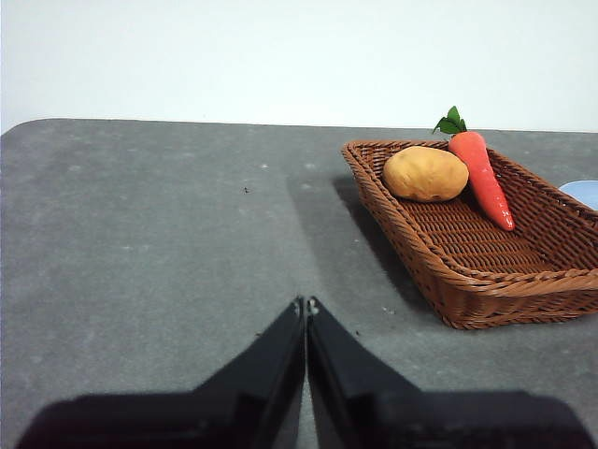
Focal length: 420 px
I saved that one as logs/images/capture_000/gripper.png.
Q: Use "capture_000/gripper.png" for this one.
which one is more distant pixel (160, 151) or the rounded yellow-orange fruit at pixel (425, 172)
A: Pixel (160, 151) lies farther out.
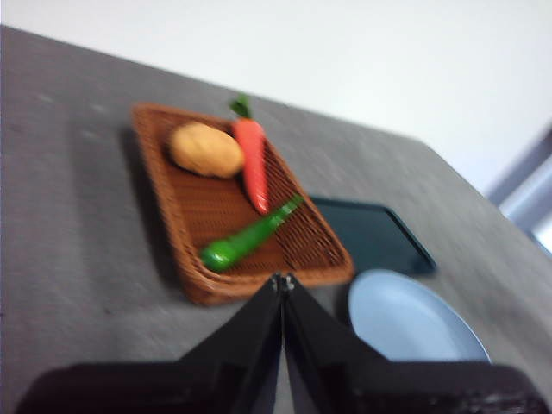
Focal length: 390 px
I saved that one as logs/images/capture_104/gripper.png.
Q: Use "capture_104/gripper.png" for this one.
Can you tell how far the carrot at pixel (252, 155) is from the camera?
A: I'd say 0.514 meters.
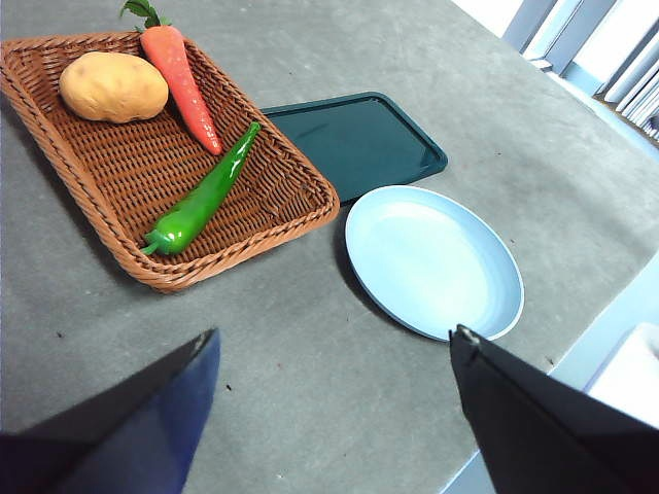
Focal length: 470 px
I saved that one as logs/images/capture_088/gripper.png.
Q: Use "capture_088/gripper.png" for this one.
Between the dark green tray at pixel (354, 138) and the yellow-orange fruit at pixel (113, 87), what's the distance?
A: Best guess: 0.283 meters.
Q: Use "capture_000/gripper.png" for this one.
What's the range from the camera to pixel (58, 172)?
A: 0.505 meters from the camera.
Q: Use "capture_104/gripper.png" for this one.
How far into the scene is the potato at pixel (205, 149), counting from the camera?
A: The camera is 0.473 meters from the potato at pixel (205, 149).
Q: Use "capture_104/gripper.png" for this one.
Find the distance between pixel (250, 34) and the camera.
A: Its depth is about 0.752 meters.
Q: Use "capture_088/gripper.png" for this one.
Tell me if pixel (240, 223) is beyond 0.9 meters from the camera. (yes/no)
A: No
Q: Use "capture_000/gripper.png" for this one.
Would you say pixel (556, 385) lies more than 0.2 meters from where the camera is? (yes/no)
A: Yes
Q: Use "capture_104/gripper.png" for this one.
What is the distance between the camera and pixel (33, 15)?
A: It's about 0.589 meters away.
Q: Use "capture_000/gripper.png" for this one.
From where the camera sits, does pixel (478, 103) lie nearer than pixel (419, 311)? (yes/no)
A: No
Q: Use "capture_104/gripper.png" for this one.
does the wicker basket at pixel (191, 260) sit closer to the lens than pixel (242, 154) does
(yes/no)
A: Yes
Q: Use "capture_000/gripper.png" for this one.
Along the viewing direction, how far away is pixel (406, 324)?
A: Estimated at 0.327 meters.
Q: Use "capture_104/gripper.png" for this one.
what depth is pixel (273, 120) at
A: The depth is 0.799 meters.
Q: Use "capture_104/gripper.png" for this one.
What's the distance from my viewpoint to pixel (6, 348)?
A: It's about 0.269 meters away.
